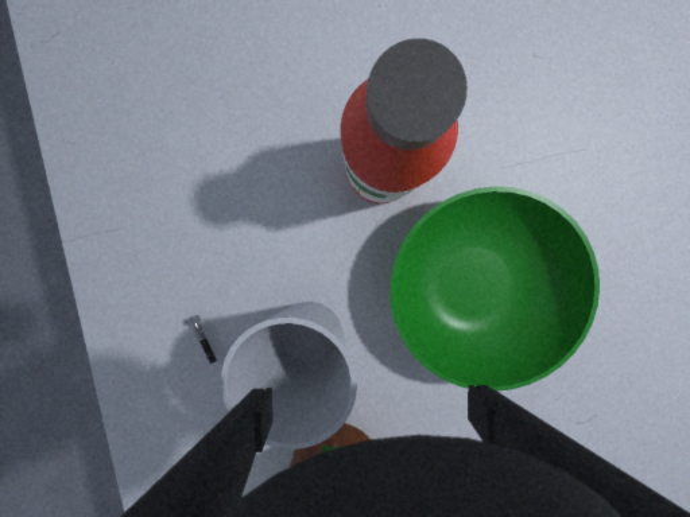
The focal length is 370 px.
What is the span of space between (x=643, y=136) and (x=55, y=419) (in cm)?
86.9

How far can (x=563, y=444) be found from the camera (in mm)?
91

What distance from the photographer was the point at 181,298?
0.273 m

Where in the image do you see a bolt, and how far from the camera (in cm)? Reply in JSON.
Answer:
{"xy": [201, 338], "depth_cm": 26.8}

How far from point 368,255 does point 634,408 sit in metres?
0.225

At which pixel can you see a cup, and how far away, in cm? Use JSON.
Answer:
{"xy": [295, 373], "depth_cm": 25.4}

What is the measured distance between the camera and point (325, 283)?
26.9cm

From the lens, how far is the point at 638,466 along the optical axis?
0.275m

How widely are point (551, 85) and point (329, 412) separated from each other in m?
0.257

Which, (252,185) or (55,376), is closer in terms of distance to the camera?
(252,185)

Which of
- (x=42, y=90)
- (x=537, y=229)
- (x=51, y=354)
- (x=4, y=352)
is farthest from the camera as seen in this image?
(x=51, y=354)

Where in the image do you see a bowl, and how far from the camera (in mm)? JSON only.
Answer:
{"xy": [495, 288], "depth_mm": 262}

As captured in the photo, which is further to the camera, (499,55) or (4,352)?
(4,352)

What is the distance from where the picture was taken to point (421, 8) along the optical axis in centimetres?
25.1

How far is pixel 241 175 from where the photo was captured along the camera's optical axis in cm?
26.4

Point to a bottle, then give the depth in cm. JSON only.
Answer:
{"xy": [403, 117], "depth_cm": 11.2}

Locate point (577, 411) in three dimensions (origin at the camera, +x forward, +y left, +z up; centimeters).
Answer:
(27.2, -17.1, -11.3)

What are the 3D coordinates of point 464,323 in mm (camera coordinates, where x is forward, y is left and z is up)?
(265, -85, -47)

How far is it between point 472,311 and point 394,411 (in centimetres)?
9.4

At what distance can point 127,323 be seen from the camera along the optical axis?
0.276 m

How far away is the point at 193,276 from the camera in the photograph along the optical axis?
0.891 ft
